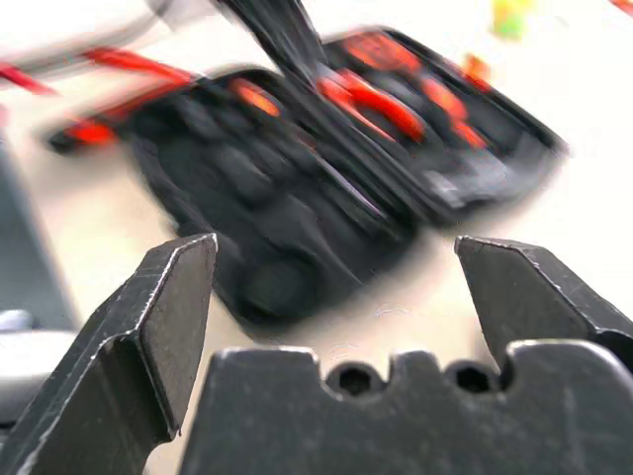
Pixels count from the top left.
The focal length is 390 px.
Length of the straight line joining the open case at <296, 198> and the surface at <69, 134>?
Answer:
about 20.0 centimeters
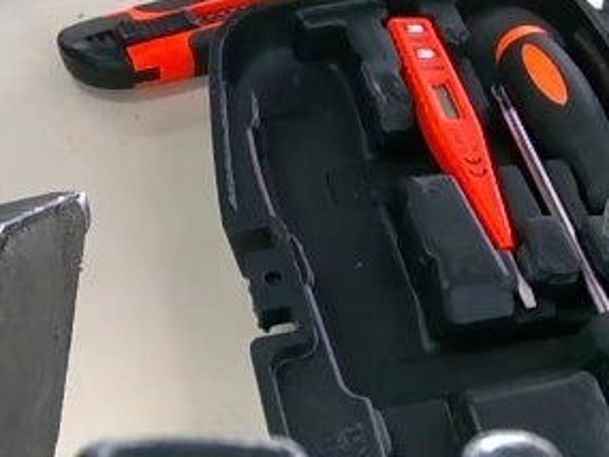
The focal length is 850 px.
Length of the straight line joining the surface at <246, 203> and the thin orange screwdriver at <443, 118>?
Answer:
about 6.9 centimeters
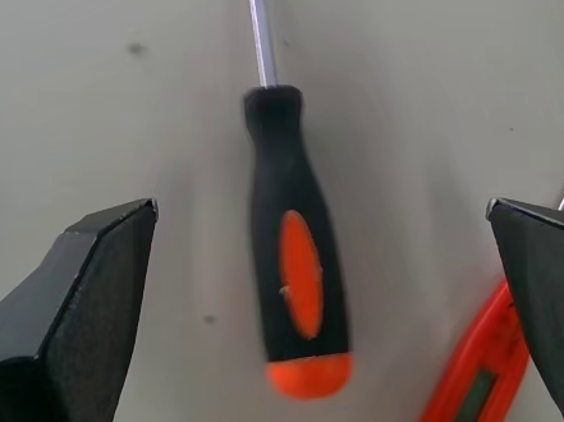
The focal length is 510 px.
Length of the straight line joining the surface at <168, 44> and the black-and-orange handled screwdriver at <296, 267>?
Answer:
about 7.4 centimeters
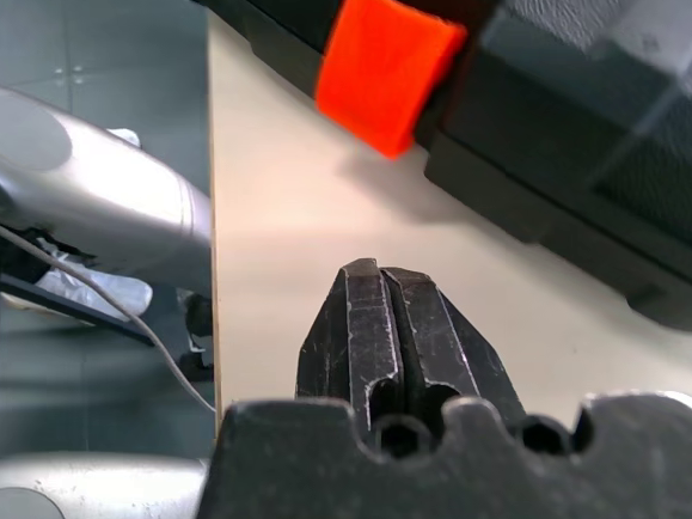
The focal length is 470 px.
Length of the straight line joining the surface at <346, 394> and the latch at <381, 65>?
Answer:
about 9.7 centimeters
